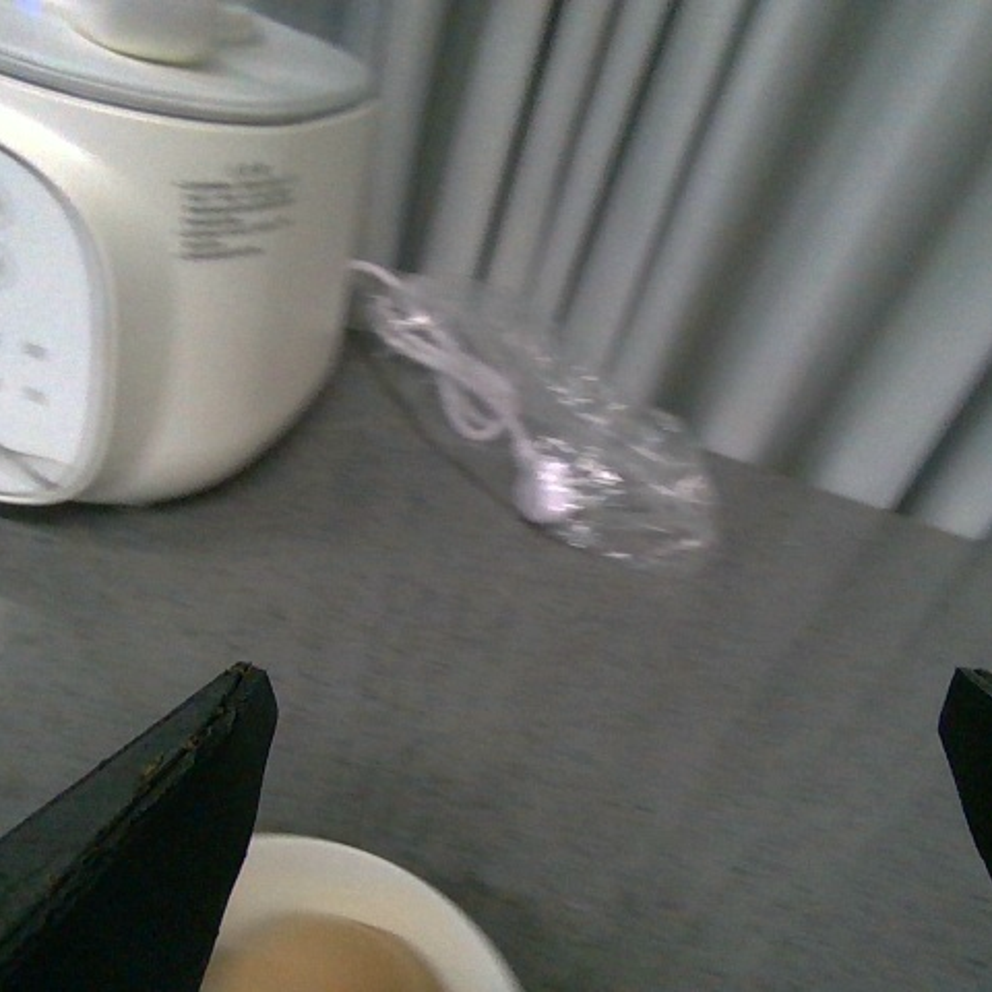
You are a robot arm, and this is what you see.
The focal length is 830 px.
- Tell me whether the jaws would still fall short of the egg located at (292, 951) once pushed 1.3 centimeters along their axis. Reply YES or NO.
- YES
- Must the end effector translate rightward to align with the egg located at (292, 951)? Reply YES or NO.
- NO
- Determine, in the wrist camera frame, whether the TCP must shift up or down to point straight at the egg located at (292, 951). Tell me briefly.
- It has to go down to point at the egg located at (292, 951).
